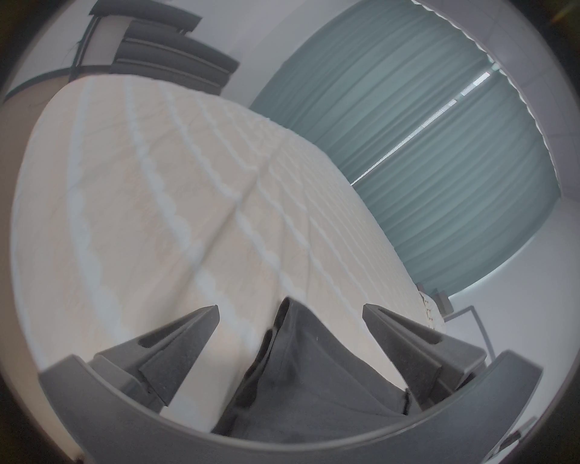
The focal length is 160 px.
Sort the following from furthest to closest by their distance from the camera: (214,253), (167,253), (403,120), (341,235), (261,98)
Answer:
(261,98)
(403,120)
(341,235)
(214,253)
(167,253)

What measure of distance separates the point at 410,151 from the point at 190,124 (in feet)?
5.462

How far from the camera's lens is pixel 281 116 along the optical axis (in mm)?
1566

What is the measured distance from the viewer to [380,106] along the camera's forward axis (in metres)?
1.098

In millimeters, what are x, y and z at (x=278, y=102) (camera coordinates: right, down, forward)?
(-122, -1508, 1511)

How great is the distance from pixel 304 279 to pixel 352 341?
12.5 cm

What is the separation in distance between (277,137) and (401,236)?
59.62 inches

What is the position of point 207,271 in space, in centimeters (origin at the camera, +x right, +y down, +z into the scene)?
(-6.6, 3.2, 11.7)

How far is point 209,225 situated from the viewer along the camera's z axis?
139 mm

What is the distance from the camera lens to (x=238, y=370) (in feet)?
0.293

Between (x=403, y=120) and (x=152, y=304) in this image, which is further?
(x=403, y=120)

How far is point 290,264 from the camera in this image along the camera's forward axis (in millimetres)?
194

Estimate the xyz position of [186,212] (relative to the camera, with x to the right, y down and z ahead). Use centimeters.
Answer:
(-9.4, -1.8, 12.8)

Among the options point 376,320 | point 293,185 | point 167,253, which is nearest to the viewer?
point 376,320

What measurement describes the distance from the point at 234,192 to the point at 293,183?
18.2 cm

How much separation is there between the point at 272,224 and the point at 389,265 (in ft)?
2.281

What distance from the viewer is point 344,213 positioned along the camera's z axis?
1.693ft

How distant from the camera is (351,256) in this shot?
0.354 meters

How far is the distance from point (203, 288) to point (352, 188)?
1.245m

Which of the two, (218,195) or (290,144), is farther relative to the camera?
(290,144)

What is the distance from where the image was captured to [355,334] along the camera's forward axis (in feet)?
0.686

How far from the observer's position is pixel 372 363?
0.196 metres
